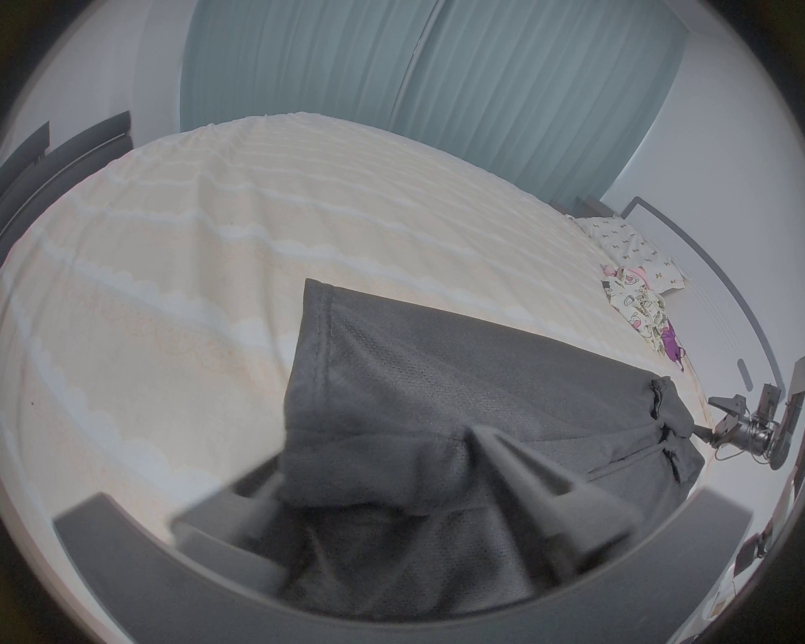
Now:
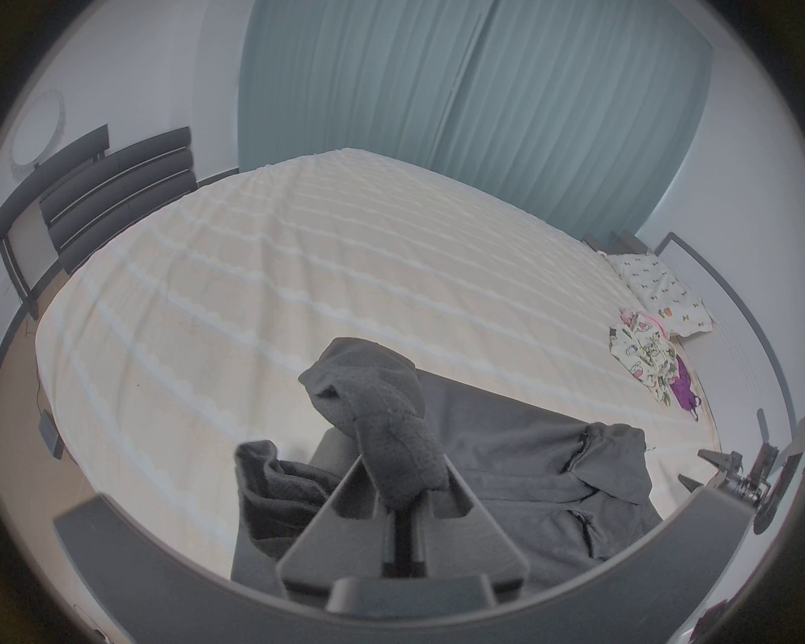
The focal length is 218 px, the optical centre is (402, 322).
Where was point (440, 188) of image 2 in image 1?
[408, 145]
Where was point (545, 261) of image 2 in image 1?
[529, 216]
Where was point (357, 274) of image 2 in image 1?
[335, 208]
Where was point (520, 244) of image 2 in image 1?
[501, 198]
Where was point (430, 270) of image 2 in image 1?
[425, 209]
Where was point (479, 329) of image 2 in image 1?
[499, 272]
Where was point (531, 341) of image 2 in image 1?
[549, 287]
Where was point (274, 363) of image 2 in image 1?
[212, 336]
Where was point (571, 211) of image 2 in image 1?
[537, 176]
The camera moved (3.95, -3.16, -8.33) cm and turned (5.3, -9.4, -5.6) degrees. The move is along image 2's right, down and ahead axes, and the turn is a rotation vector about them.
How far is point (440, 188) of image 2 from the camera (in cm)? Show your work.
Same point in image 1: (408, 145)
Lens distortion: too large to triangulate
Estimated depth ≈ 75.7 cm
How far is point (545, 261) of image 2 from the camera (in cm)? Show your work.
Same point in image 1: (529, 216)
Lens distortion: too large to triangulate
Estimated depth ≈ 55.8 cm
